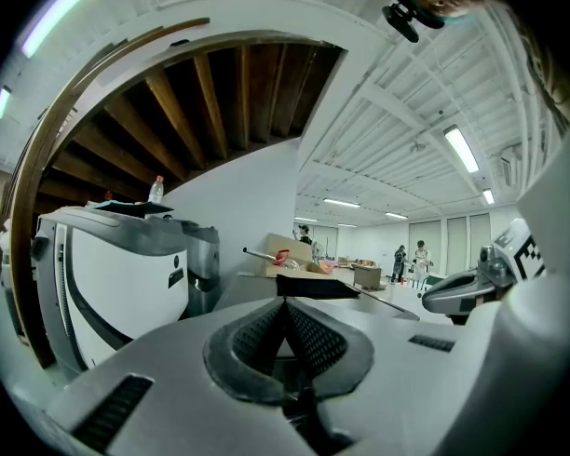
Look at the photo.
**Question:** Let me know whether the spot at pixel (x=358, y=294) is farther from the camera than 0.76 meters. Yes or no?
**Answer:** no

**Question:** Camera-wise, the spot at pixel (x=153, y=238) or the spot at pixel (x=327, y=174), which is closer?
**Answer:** spot at pixel (x=153, y=238)

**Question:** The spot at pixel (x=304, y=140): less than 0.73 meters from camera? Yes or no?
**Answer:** no

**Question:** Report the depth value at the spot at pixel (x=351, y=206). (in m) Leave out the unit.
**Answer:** 4.04

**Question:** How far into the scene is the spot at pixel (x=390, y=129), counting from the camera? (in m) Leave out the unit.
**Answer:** 1.41

